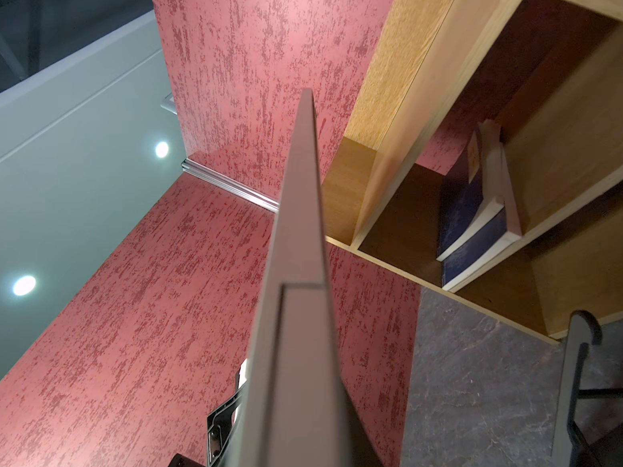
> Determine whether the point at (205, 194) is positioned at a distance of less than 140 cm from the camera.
yes
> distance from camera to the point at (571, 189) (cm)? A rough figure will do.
27 cm
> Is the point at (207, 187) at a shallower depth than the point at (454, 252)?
no
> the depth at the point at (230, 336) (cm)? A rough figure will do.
77 cm
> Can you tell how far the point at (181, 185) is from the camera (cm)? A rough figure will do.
103 cm
